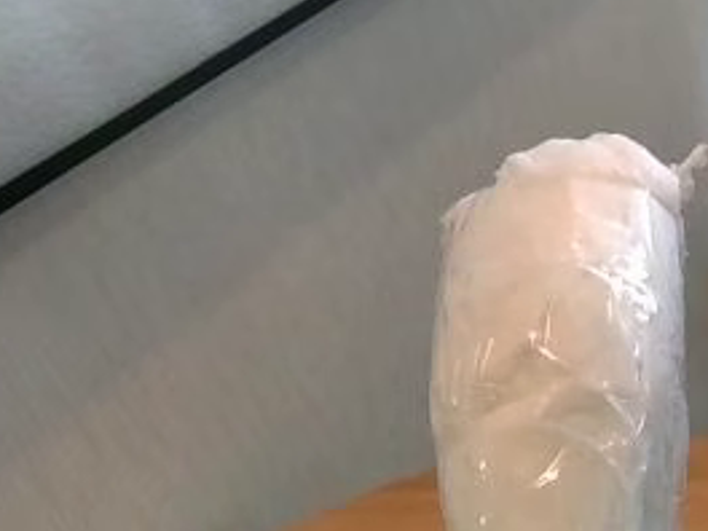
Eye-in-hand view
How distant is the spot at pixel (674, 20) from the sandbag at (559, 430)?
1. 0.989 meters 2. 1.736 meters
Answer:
1
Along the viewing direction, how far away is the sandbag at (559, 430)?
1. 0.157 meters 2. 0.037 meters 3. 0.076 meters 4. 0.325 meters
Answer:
1
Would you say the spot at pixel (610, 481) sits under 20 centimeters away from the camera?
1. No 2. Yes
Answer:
2
